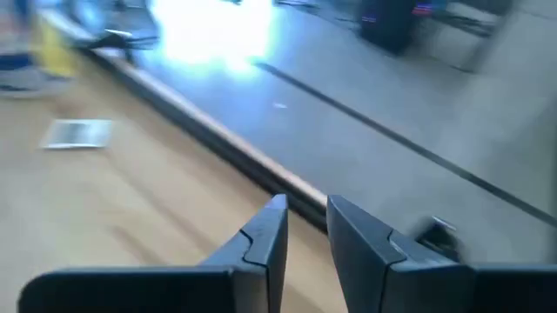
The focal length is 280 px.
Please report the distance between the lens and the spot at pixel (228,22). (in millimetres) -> 2415 millimetres
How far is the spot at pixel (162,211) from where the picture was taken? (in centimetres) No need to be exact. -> 30 centimetres
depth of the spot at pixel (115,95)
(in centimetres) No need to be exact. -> 41 centimetres
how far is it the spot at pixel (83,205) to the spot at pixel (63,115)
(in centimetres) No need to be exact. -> 16 centimetres
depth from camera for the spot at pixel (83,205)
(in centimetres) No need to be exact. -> 30 centimetres
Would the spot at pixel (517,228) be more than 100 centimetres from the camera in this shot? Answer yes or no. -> yes
